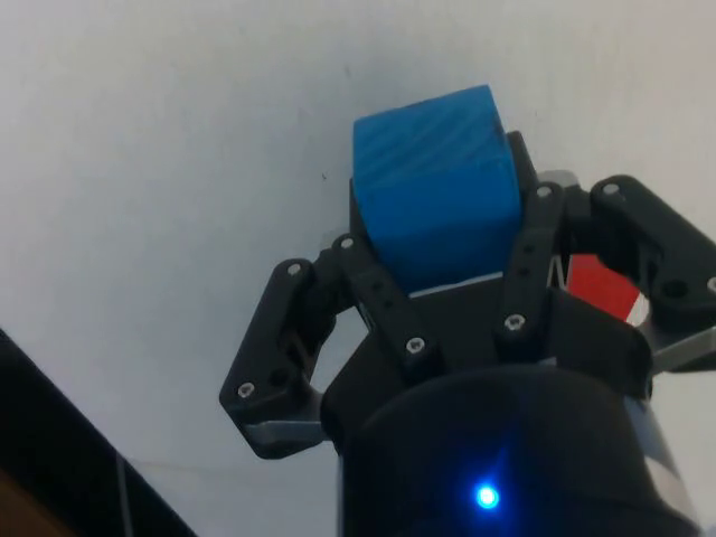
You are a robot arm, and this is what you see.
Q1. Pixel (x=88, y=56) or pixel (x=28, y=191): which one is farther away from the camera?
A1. Pixel (x=28, y=191).

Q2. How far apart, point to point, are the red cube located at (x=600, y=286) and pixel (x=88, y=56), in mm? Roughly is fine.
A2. Approximately 305 millimetres.

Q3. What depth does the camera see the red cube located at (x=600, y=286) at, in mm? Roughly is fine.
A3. Approximately 380 millimetres.

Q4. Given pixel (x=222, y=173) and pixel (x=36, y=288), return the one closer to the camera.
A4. Pixel (x=222, y=173).

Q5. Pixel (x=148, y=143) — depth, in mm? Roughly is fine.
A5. Approximately 401 millimetres.

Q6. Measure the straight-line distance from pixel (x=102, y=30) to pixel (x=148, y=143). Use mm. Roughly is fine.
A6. Approximately 67 millimetres.

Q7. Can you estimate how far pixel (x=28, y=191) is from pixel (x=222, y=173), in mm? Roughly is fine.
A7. Approximately 128 millimetres.

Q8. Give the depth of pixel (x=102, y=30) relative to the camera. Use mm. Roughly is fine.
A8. Approximately 357 millimetres.

